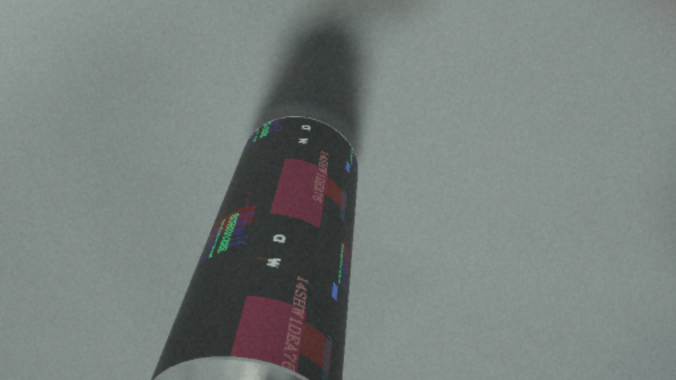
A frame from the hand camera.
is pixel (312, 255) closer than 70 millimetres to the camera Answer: no
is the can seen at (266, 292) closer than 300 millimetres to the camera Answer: yes
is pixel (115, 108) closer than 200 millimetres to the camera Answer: no
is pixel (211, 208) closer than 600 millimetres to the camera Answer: yes
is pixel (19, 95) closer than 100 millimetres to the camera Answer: no
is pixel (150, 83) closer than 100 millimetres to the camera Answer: no
